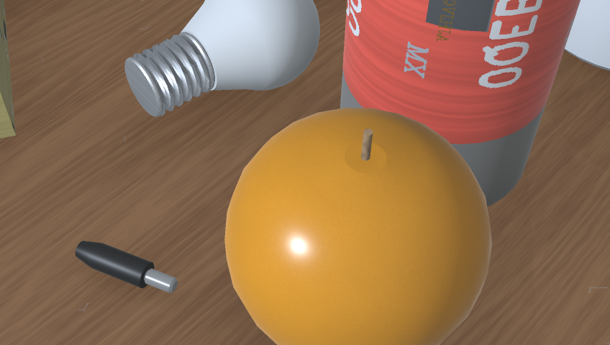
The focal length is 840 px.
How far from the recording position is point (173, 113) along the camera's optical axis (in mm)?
347

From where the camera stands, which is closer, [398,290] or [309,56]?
[398,290]

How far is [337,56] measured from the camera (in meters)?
0.37

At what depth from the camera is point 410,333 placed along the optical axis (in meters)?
0.23

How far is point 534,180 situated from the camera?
0.33 m

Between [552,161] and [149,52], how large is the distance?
16.3 cm

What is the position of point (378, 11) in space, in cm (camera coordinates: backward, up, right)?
(-25.9, 5.0, 2.3)

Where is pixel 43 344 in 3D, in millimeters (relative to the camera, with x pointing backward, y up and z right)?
(-277, -57, -86)

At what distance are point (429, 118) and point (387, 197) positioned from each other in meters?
0.06

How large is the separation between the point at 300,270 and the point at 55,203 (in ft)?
0.43

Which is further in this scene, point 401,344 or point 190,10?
point 190,10

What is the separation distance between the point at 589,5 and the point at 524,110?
92mm

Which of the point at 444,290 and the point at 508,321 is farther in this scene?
the point at 508,321

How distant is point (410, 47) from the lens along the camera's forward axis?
259 mm

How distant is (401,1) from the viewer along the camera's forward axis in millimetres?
249

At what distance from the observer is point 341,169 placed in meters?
0.23

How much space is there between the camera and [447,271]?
22.8 cm
